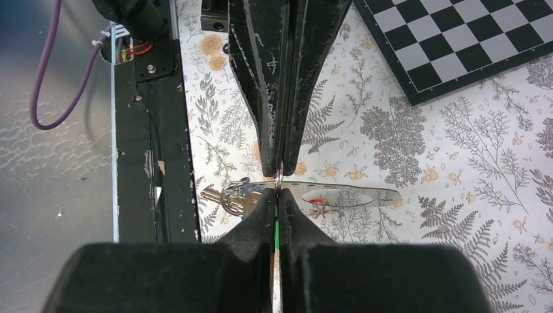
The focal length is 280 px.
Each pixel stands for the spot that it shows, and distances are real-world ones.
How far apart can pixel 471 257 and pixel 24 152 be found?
69.3cm

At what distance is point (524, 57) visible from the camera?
1.225 feet

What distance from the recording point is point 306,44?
0.115m

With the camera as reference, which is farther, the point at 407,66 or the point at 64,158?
the point at 64,158

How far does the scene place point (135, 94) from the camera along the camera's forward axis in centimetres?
46.9

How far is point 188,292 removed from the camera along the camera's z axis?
0.031m

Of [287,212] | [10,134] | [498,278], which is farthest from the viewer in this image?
[10,134]

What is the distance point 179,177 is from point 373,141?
0.288 m

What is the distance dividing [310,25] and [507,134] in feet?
1.269

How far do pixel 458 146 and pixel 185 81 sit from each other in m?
0.421

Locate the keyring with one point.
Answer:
(279, 177)

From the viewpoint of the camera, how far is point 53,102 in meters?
0.495

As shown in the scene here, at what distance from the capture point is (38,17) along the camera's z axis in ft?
1.834

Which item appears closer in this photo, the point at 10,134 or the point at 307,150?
the point at 307,150

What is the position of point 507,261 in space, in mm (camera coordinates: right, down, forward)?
(270, 120, 330)

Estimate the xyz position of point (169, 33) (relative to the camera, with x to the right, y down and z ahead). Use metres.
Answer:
(-0.192, -0.220, 0.489)

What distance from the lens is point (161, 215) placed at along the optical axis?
0.409 metres

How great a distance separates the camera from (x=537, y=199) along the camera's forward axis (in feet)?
1.124
